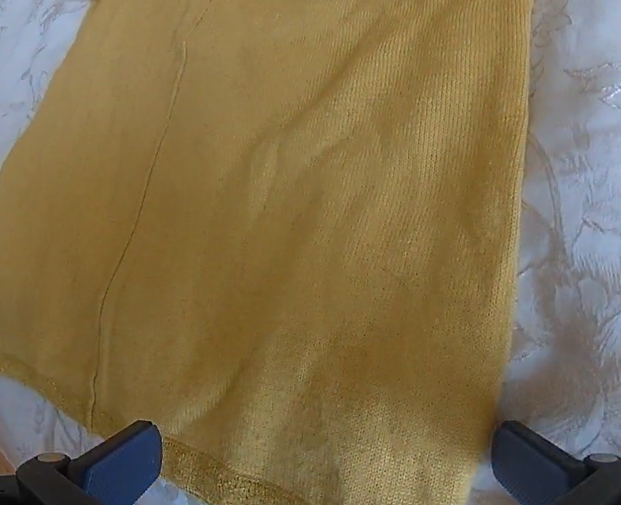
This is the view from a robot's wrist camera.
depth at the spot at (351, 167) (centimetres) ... 17.8
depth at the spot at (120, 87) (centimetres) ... 30.2
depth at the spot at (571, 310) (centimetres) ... 12.5
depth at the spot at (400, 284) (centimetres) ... 15.4
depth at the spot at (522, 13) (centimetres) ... 16.1
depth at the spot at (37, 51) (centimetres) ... 42.9
